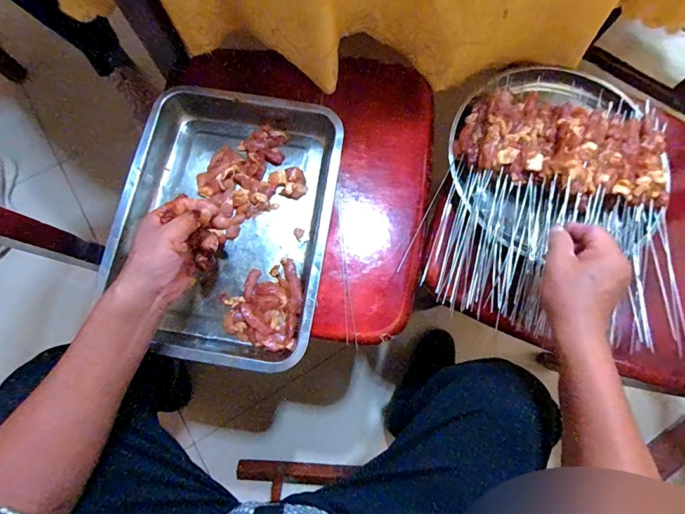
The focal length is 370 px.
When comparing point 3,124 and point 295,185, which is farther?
point 3,124

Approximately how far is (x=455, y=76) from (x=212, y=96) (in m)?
0.350

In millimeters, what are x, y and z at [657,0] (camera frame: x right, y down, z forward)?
(482, -394, 576)

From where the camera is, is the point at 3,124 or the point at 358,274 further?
the point at 3,124

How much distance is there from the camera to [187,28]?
0.520 m

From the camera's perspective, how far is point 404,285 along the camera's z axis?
493 mm

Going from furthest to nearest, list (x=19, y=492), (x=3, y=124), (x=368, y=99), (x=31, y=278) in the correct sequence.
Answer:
1. (x=31, y=278)
2. (x=3, y=124)
3. (x=368, y=99)
4. (x=19, y=492)

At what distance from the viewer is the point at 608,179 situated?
1.583 feet

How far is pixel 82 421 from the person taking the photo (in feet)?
1.075

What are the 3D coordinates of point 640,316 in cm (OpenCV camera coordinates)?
(37.4, 7.5, 47.7)

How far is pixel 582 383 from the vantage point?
336 mm

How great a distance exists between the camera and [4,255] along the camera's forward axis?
2.718ft

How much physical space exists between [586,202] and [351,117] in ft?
1.121

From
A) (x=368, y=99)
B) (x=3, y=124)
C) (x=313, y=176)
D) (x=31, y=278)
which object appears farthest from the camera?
(x=31, y=278)

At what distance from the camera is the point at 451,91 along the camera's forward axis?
56.7cm

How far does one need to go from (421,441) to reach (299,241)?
290mm

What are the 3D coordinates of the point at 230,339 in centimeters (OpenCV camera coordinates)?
(-14.2, 10.3, 45.6)

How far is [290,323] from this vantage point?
0.452 m

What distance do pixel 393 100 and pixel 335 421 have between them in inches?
26.89

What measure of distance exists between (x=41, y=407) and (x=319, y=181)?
383 millimetres

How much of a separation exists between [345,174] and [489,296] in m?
0.254

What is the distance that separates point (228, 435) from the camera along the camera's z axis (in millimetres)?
804

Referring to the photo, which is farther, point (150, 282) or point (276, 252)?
point (276, 252)
